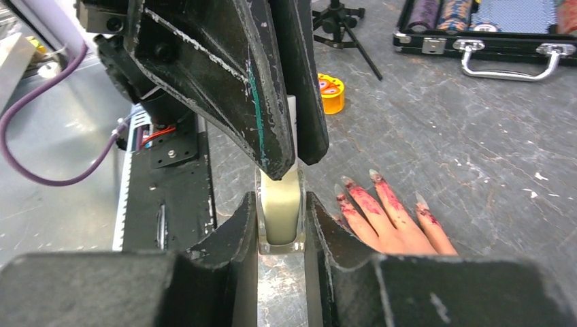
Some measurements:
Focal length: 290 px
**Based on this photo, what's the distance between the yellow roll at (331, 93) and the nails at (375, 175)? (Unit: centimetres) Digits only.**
12.9

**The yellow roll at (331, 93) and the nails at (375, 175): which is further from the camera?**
yellow roll

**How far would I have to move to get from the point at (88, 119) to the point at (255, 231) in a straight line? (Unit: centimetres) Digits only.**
54.1

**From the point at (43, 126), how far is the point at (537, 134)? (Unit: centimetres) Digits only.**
76.0

